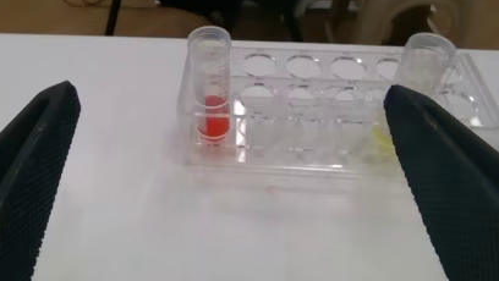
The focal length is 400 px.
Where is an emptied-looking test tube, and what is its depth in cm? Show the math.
Location: (209, 37)
Opposite edges: (192, 84), (229, 84)
Apparent size = 229 - 192 = 37 px
Real size: about 2.7 cm
Distance = focal length * real size / apparent size = 400 * 2.7 / 37 = 29.2 cm
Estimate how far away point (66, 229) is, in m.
0.318
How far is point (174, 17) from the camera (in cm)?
173.4
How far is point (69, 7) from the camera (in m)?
1.829
